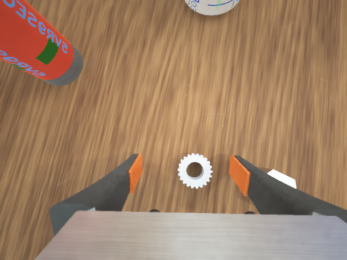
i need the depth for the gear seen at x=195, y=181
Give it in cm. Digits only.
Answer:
13
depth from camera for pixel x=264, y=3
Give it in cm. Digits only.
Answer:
17
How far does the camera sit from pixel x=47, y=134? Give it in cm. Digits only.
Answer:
16
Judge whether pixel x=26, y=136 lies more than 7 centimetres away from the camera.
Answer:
Yes.
